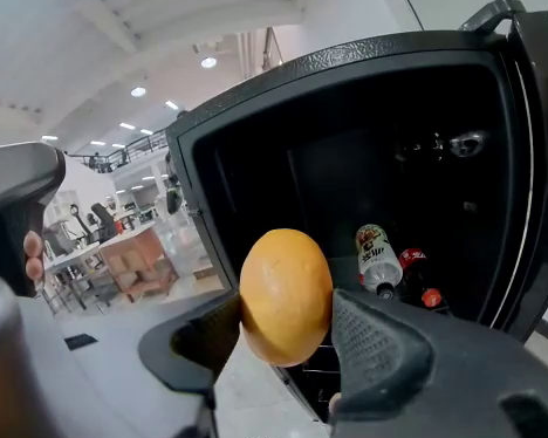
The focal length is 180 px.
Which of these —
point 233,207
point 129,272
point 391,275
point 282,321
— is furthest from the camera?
point 129,272

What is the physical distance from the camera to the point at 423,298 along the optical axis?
236 millimetres

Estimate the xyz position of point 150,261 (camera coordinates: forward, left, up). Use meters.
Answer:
(1.803, 1.399, -0.499)

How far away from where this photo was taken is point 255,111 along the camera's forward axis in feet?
0.470

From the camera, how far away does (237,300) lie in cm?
10.2

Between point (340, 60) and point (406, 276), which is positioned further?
point (406, 276)

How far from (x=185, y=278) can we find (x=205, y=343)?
253.9cm

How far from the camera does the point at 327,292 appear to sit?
10.3 centimetres

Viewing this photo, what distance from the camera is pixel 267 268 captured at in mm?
101

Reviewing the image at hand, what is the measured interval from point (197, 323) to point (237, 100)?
17.1 centimetres

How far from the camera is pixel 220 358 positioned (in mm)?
85

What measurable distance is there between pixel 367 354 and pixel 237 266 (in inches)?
7.52

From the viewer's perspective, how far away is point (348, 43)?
9.3cm

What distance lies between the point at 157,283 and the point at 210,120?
2.348m

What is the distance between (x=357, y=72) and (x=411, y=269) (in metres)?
0.346

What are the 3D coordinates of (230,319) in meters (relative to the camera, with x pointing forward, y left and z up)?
(0.095, 0.025, -0.057)

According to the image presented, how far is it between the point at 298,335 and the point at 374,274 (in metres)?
0.278

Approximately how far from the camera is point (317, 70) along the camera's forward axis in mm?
111

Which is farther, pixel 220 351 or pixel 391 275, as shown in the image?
pixel 391 275

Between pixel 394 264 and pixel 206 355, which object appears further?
pixel 394 264

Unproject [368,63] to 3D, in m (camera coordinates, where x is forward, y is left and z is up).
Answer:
(0.096, -0.071, 0.118)

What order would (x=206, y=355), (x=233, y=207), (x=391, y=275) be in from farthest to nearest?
(x=391, y=275) > (x=233, y=207) > (x=206, y=355)

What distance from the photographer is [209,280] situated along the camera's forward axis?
2.134m
